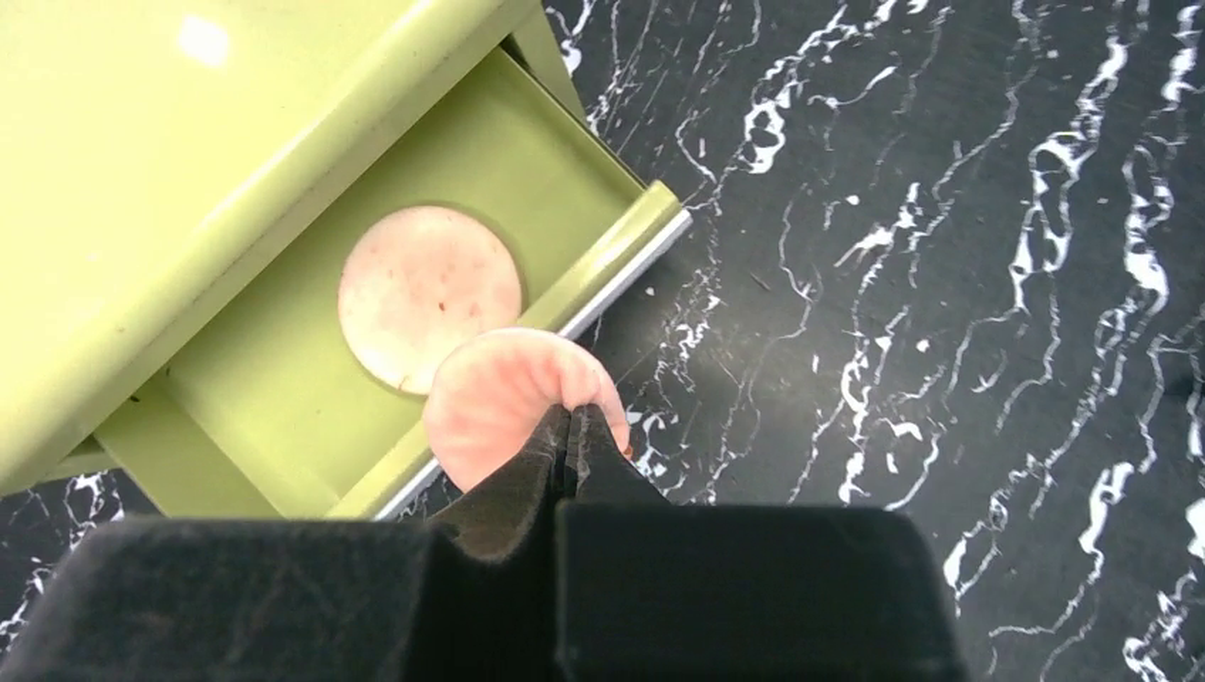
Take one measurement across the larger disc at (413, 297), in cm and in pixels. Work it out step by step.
True span ≈ 8.6 cm
Edges: (350, 350), (493, 233)
Span in pixels = √((493 − 350)² + (350 − 233)²) = 185 px
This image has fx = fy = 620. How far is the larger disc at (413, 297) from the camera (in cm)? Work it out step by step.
Distance from the camera = focal length × true span ÷ span in pixels = 620 × 8.6 ÷ 185 = 28.8 cm
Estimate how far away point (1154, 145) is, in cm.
33.0
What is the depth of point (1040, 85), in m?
0.34
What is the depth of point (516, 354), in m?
0.15
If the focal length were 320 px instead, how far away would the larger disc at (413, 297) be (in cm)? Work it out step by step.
Distance from the camera = focal length × true span ÷ span in pixels = 320 × 8.6 ÷ 185 = 14.9 cm
